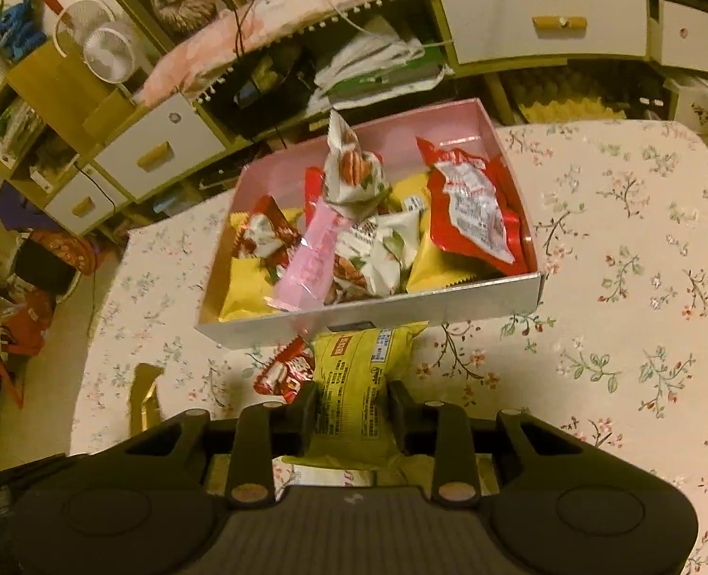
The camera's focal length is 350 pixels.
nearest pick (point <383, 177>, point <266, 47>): point <383, 177>
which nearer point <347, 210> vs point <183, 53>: point <347, 210>
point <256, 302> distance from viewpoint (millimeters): 260
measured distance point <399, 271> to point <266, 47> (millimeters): 625
